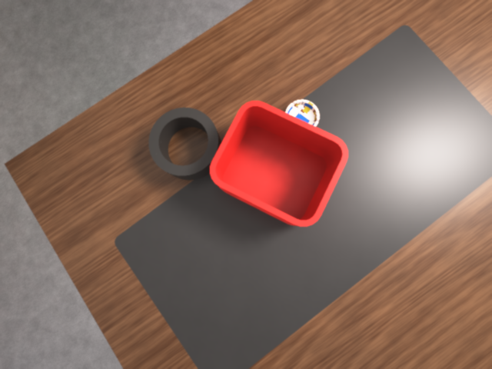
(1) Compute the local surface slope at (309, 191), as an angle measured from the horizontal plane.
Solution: 1 deg
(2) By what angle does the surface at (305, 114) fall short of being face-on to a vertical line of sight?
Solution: 0 deg
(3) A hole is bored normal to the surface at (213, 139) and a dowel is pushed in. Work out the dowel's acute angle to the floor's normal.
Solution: 0 deg
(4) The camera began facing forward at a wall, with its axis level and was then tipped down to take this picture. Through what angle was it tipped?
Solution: 83 deg
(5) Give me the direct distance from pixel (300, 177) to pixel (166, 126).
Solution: 227 mm
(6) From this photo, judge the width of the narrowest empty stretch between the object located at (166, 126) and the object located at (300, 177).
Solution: 10 mm
